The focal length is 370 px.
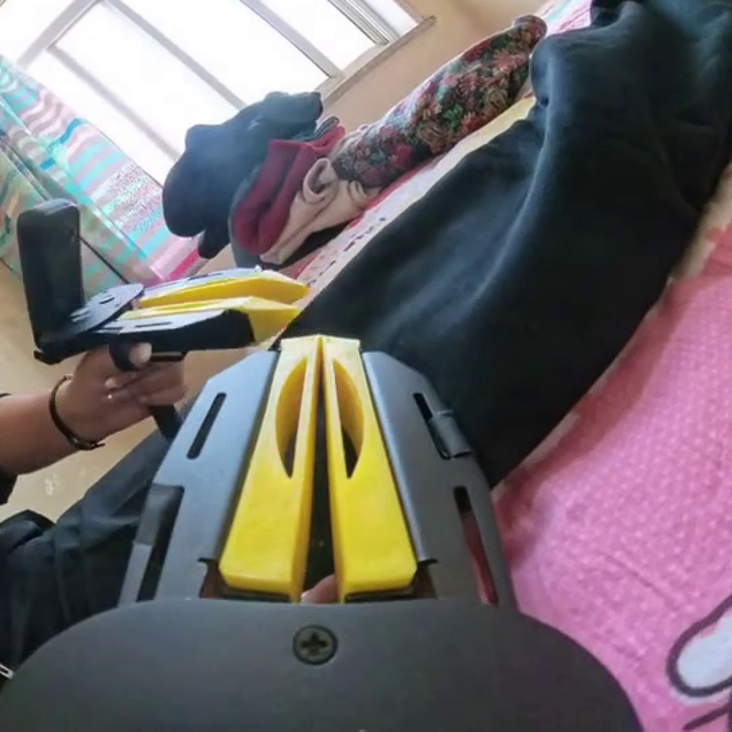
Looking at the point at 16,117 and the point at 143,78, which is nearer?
the point at 16,117

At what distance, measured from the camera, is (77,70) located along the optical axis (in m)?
1.080

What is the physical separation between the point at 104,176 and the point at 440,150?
1.341m

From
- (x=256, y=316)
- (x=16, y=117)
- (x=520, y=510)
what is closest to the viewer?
(x=520, y=510)

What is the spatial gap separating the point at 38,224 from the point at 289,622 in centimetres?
25.8

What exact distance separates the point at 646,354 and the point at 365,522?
0.096 metres

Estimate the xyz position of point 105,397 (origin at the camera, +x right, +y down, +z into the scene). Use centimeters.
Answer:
(-20.0, 2.6, 24.5)

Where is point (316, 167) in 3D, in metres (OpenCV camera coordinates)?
(-0.078, -0.342, 0.591)

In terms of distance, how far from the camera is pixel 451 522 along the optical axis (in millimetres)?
69

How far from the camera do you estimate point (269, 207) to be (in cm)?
62.8

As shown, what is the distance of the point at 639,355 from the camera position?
0.100m

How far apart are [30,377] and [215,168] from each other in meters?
0.964

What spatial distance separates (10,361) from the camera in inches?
33.40

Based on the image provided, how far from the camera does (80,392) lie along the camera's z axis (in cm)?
24.2

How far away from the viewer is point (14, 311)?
100.8 cm

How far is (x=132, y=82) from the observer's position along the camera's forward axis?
1212mm

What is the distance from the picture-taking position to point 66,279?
203 mm

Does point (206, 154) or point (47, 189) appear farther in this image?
point (47, 189)

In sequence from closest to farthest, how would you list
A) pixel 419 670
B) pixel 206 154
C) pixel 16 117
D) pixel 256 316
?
pixel 419 670 < pixel 256 316 < pixel 206 154 < pixel 16 117

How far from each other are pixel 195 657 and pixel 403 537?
0.041 metres

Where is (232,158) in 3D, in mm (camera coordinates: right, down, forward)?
(-222, -357, 556)

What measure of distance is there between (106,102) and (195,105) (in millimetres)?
440

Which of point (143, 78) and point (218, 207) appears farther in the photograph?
point (143, 78)
